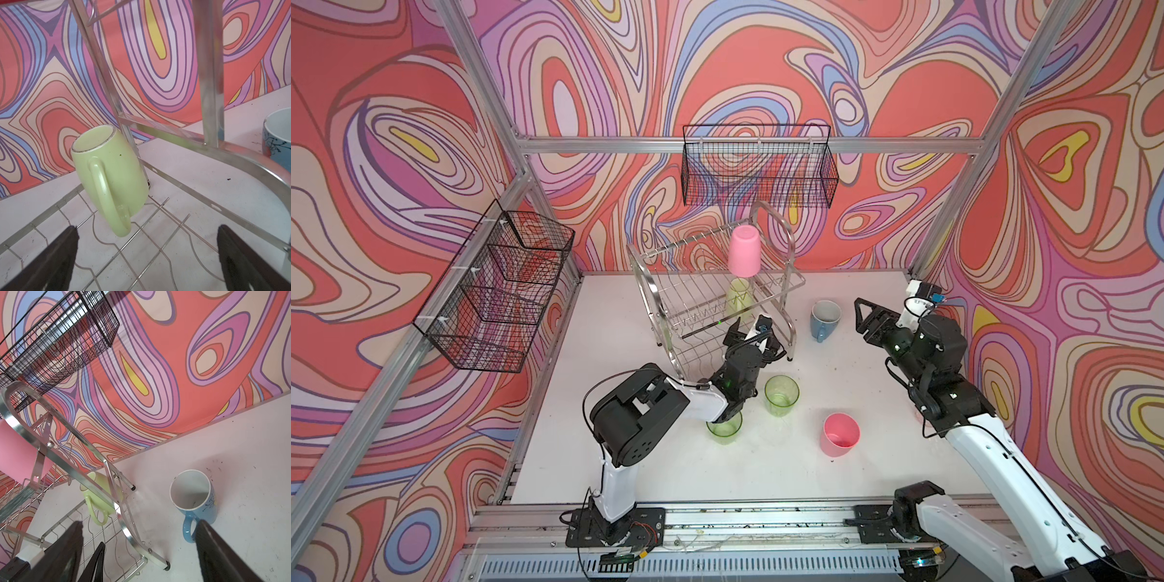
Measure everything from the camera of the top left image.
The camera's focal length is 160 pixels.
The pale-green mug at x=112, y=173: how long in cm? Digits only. 12
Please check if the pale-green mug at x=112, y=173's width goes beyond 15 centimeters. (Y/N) N.
